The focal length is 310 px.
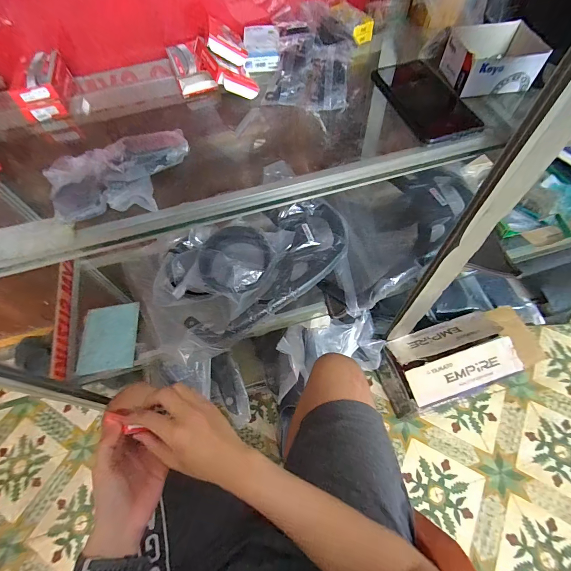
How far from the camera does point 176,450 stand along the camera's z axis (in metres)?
0.347

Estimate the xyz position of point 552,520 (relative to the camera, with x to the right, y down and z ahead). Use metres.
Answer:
(0.711, 0.625, 0.825)

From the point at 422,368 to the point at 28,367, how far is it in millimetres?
1302

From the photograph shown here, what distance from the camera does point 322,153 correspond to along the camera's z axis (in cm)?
78.4

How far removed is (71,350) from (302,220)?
0.597 meters

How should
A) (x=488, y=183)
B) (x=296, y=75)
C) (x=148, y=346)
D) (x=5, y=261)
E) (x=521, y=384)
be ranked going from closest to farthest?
(x=5, y=261)
(x=488, y=183)
(x=296, y=75)
(x=148, y=346)
(x=521, y=384)

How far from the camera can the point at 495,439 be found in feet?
3.028

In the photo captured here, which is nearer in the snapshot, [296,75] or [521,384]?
[296,75]

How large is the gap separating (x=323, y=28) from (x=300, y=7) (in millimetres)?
55

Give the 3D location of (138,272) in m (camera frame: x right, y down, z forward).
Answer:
(-0.364, -0.032, 0.765)

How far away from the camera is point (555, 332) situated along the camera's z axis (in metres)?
1.078

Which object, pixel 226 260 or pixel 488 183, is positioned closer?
pixel 488 183

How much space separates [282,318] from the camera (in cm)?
70.6

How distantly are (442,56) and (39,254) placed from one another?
580mm

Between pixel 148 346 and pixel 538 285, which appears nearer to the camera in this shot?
pixel 148 346

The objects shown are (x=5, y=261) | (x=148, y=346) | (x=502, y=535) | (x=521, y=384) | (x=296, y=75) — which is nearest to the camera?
(x=5, y=261)

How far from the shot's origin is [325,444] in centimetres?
49.6

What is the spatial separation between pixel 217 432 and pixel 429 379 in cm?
64.5

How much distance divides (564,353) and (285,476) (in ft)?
3.779

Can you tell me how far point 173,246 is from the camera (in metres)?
0.726

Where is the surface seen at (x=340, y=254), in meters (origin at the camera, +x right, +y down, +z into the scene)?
(0.116, -0.065, 0.648)

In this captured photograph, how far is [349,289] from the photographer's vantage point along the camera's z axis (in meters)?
0.674

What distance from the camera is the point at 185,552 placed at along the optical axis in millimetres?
417
